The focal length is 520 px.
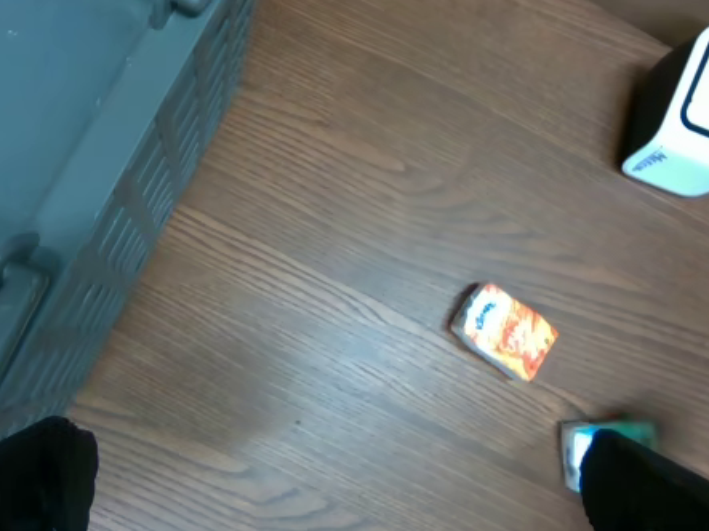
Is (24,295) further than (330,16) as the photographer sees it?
No

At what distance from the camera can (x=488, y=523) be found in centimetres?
42.7

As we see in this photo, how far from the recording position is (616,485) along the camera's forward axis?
0.086 m

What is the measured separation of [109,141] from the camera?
190 millimetres

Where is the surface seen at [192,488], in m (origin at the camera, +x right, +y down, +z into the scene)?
(-0.123, 0.169, 0.387)

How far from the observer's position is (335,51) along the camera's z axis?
0.467 metres

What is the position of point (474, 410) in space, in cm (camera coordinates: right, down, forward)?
(10.0, 12.2, 44.0)

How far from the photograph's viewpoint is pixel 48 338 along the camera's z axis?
214 millimetres

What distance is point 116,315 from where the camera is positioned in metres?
0.371

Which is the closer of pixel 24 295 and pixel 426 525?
pixel 24 295

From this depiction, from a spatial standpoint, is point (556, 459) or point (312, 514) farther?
point (556, 459)

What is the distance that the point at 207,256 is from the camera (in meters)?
0.416

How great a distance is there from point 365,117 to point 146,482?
347 mm

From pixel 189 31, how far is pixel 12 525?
0.188m

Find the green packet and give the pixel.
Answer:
(634, 431)

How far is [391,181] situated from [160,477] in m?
0.303

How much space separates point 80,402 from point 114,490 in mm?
70

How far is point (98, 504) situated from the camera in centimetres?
37.3
